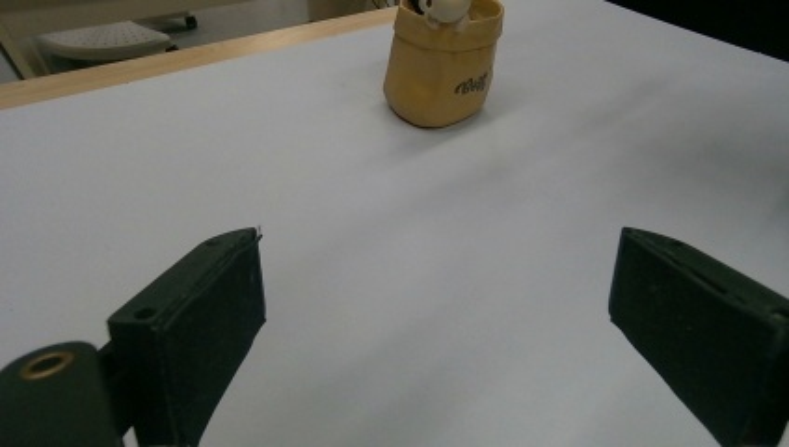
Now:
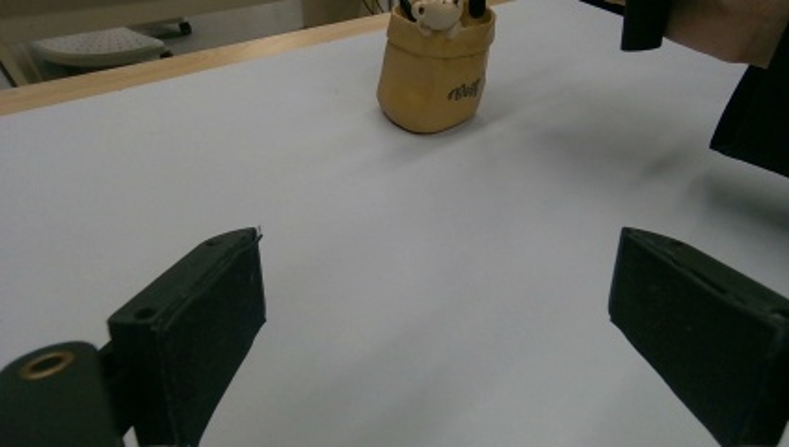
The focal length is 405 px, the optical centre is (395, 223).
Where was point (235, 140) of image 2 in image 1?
[241, 134]
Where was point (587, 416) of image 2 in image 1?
[594, 413]
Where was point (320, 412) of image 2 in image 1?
[326, 406]
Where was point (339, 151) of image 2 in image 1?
[345, 145]
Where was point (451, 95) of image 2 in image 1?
[458, 90]
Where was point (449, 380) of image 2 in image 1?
[455, 376]
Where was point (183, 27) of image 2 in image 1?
[189, 21]
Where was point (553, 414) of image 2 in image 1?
[560, 411]
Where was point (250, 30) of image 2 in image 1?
[255, 24]
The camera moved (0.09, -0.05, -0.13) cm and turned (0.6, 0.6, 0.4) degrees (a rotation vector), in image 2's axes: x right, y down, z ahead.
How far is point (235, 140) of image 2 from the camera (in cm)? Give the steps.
Same point in image 1: (241, 134)
Lens distortion: small
With the camera's turn undone = (241, 134) rotated by (-0.6, -0.6, -0.4) degrees = (236, 139)
Parallax in x = 236 − 235 = 1 px, too small to triangulate
Depth by eye ≈ 29.3 cm
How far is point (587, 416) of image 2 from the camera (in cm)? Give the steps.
Same point in image 1: (594, 413)
Lens distortion: small
With the camera's turn undone = (594, 413) rotated by (-0.6, -0.6, -0.4) degrees = (591, 416)
Parallax in x = 591 − 587 = 4 px, too small to triangulate
Depth by eye ≈ 16.7 cm
